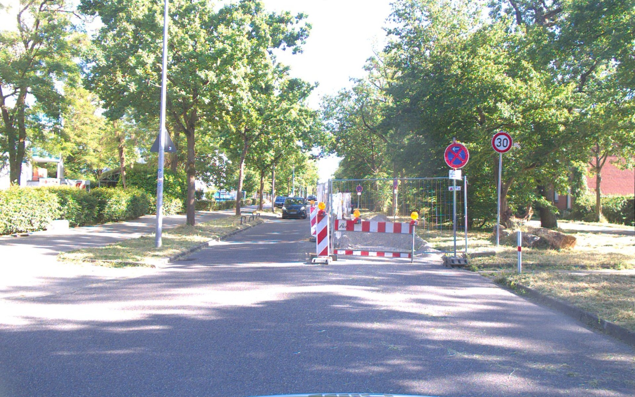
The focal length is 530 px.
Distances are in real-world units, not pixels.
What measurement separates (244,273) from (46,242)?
8.61 metres

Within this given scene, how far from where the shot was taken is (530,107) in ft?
68.2

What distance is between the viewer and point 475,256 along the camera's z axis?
43.6ft

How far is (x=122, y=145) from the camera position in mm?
33789

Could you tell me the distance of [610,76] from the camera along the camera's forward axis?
18508mm

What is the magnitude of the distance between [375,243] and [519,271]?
7.20 m

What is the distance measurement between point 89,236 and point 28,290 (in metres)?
9.91

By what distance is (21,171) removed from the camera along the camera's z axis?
83.6ft

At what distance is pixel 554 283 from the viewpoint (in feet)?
29.9

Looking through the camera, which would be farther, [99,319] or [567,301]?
[567,301]

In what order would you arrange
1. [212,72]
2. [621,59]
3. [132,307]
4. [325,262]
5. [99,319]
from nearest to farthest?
[99,319], [132,307], [325,262], [621,59], [212,72]

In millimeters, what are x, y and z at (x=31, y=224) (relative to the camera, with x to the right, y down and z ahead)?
(-10286, 980, 18888)

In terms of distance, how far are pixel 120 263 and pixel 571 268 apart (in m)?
10.5

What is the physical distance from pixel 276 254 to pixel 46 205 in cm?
975

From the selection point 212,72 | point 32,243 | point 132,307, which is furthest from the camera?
point 212,72

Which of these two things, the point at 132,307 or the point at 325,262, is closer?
the point at 132,307

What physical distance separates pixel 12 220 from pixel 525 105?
62.2 feet

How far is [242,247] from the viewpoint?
693 inches

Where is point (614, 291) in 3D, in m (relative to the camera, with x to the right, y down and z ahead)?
(4.52, 1.43, 8.26)

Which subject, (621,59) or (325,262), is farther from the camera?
(621,59)

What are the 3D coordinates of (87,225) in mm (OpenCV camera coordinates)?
(-10571, 1301, 24035)

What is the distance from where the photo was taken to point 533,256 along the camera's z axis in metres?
13.1

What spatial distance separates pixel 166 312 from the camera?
24.3 feet
